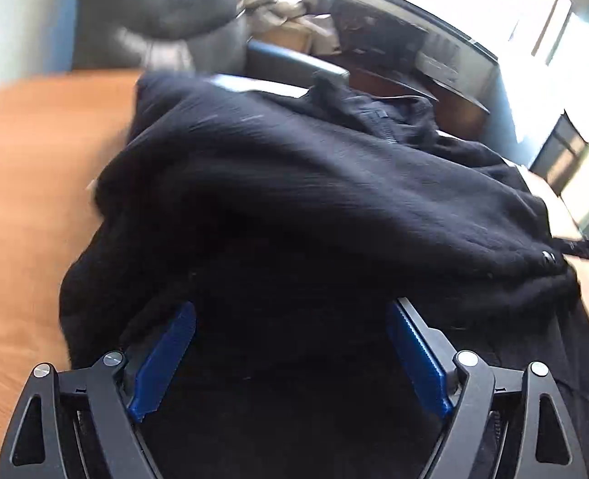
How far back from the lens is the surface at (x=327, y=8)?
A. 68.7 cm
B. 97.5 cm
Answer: B
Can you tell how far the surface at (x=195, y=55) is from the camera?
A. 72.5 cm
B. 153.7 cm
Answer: A
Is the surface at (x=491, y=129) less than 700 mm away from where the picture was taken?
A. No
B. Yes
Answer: A
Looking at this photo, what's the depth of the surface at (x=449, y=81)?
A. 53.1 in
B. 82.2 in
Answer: A
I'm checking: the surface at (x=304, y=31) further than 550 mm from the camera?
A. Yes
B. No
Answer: A
